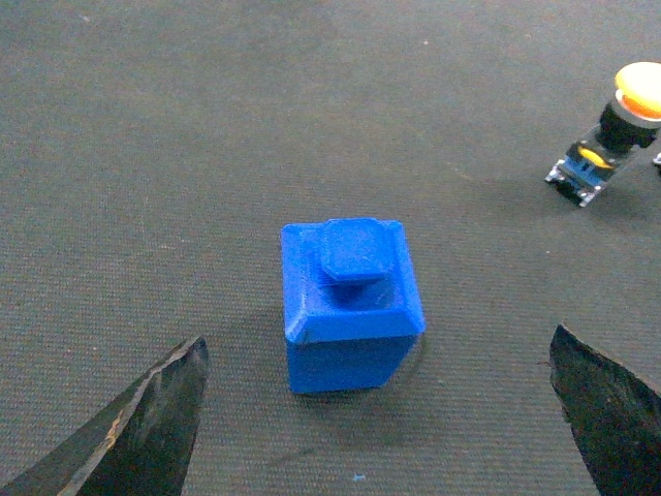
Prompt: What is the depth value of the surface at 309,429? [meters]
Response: 0.181 meters

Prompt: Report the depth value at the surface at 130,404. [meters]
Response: 0.076 meters

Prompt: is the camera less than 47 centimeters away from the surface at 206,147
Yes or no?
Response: Yes

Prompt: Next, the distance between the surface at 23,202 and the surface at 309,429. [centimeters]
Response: 20.5 centimeters

